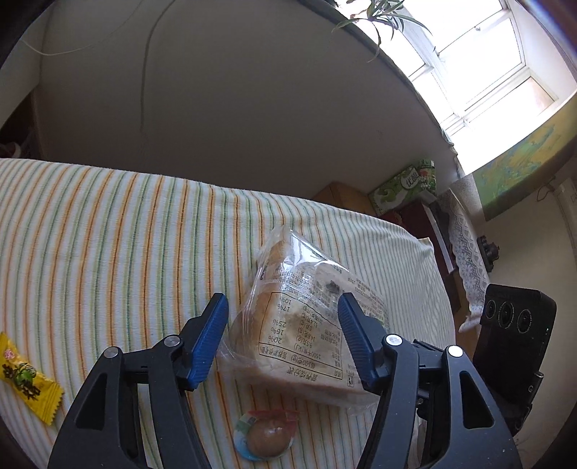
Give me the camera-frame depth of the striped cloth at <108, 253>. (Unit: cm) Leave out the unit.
9
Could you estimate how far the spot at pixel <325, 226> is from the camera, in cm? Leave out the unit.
20
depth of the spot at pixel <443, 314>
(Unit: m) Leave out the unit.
0.29
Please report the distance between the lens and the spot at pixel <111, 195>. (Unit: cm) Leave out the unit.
10
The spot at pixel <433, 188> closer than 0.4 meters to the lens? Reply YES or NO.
NO
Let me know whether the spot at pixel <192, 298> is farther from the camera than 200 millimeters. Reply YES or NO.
NO
